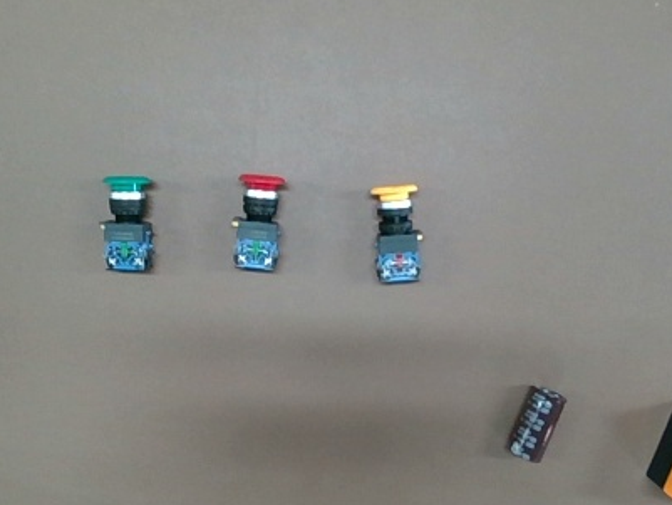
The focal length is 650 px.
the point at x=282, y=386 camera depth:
57.4 centimeters
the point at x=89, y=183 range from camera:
56.1 centimeters
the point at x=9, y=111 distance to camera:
55.6 centimeters
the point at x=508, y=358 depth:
57.4 centimeters
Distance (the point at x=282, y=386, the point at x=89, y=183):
24.4 centimeters
